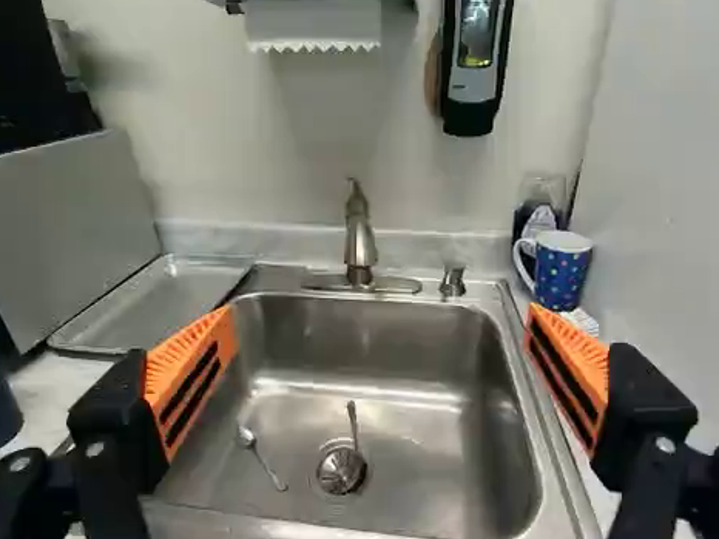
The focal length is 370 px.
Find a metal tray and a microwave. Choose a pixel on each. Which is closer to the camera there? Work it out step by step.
Metal tray: pixel (172, 291), depth ≈ 77.6 cm
Microwave: pixel (20, 237), depth ≈ 55.2 cm
Depths: 55.2 < 77.6
Answer: microwave
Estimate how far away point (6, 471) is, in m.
0.095
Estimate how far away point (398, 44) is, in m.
0.695
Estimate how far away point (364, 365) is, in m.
0.783
